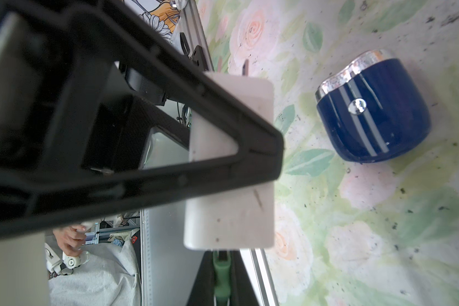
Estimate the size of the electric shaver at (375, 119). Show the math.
Actual size ≈ 6.5 cm
Edges: (347, 66), (396, 156)
Apparent size = √((396 − 347)² + (156 − 66)²) = 102 px
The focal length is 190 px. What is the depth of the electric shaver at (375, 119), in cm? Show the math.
Distance from the camera = focal length × actual size / apparent size = 190 × 6.5 / 102 = 12.1 cm
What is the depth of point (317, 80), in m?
0.185
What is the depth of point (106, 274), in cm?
62.7
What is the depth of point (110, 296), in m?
0.607
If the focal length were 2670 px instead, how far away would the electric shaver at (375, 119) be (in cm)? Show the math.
Distance from the camera = focal length × actual size / apparent size = 2670 × 6.5 / 102 = 170.1 cm
